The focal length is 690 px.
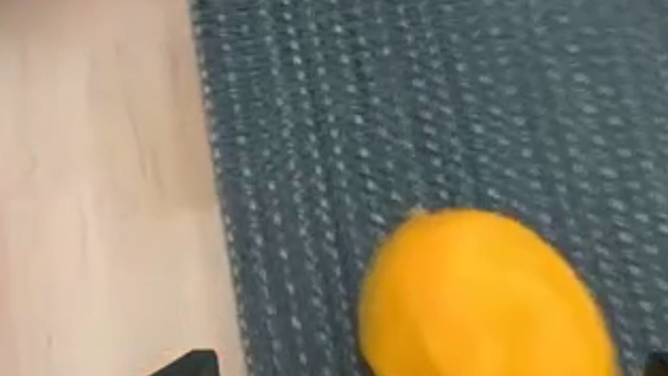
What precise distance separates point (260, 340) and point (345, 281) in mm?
29

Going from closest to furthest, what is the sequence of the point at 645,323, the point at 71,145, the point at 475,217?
the point at 475,217, the point at 645,323, the point at 71,145

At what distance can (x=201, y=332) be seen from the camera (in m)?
0.20

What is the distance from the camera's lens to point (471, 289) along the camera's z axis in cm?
14.8

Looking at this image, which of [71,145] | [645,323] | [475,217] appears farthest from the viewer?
[71,145]

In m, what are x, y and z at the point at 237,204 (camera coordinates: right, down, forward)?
(-0.028, 0.005, 0.207)

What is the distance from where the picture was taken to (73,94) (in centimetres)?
22.0

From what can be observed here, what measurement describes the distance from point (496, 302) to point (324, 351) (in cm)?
6.3

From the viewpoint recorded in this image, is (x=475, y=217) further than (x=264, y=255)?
No

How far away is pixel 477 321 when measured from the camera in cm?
14.5

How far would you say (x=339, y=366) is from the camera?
190mm

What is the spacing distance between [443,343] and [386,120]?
3.46 inches

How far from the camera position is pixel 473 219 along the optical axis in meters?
0.16

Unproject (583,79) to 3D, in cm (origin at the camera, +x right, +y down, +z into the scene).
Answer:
(7.9, -3.4, 21.6)

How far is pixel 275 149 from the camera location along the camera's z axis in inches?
8.34

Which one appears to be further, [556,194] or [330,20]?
[330,20]

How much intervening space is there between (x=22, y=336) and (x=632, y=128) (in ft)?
0.62

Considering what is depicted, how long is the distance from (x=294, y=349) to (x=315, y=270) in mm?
23

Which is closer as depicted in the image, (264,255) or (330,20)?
(264,255)

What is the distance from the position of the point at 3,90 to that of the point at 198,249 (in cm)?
8.0

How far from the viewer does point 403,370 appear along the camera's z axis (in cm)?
14.9

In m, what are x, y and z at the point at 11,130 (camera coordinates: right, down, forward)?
(-0.097, -0.017, 0.217)

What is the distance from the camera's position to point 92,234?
0.20m
